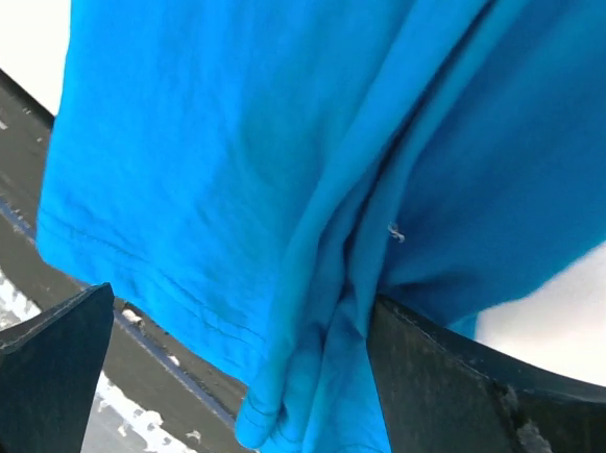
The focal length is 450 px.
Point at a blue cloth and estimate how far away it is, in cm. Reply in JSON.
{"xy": [228, 205], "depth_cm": 15.5}
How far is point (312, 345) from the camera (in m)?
0.147
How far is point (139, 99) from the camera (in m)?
0.154
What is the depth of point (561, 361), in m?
0.135
